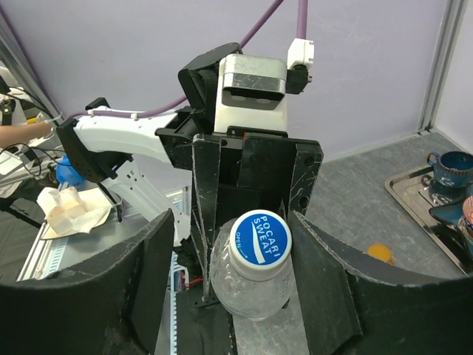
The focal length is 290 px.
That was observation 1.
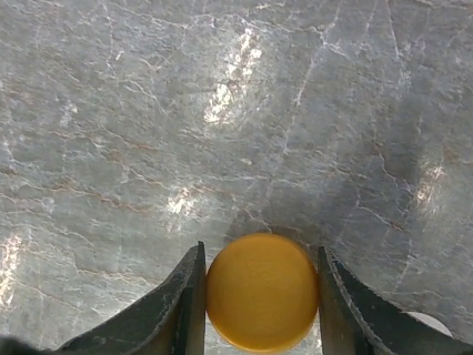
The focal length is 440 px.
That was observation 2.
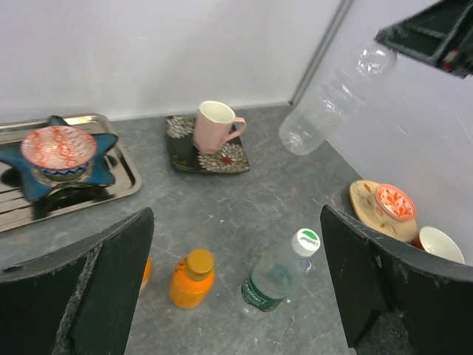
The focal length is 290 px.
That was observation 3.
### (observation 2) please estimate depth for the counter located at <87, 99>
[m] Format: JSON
{"result_m": 0.170}

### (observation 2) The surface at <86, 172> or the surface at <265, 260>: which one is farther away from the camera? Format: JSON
{"result": "surface at <86, 172>"}

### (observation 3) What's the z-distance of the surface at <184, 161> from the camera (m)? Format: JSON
{"result_m": 0.676}

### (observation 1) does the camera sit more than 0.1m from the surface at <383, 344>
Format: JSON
{"result": false}

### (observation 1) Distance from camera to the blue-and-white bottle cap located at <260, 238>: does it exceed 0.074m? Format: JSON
{"result": true}

